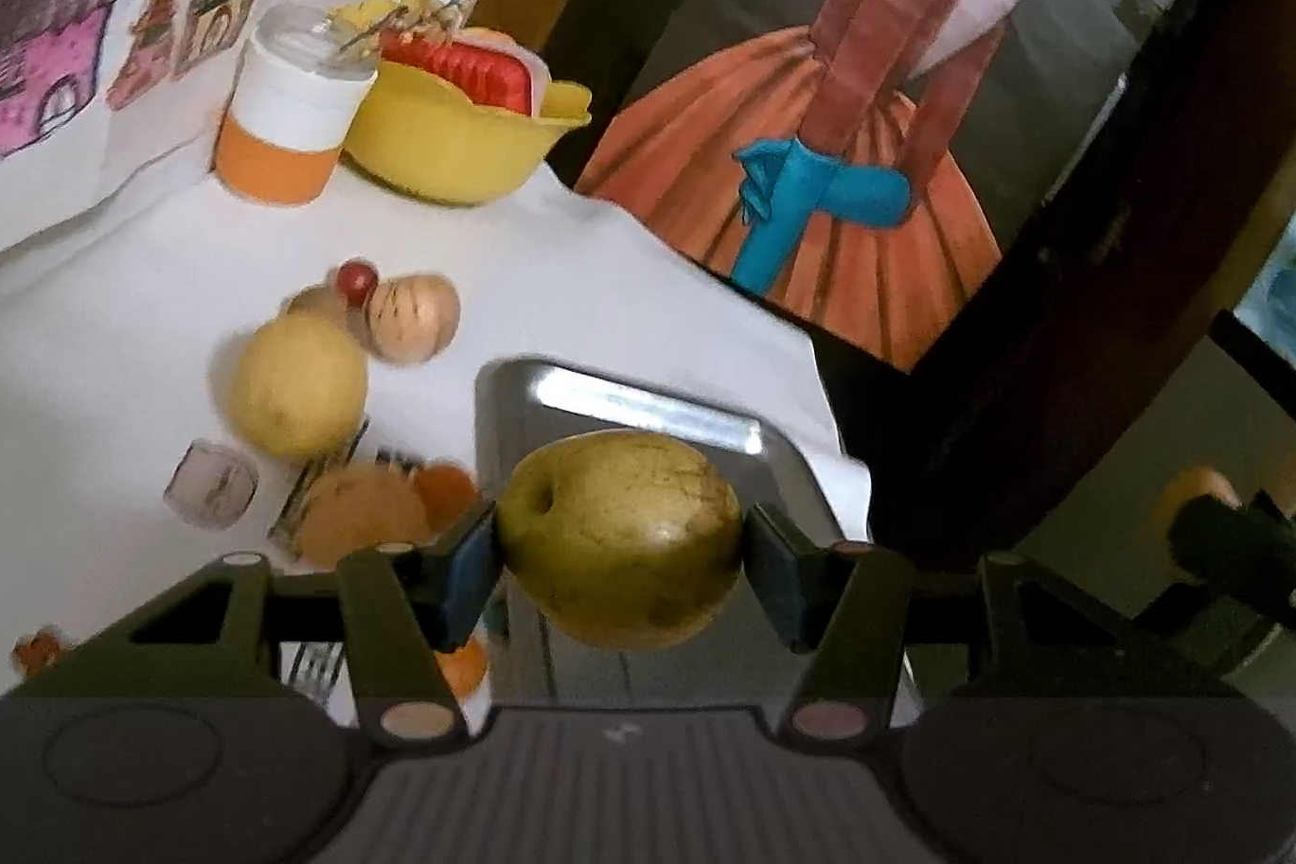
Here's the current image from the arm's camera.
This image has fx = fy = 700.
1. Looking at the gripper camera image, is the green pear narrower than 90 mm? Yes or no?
Yes.
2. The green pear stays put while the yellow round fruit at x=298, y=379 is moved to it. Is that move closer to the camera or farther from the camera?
Closer.
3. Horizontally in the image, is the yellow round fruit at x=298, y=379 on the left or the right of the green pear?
Left.
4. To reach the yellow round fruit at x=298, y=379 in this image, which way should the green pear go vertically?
Up.
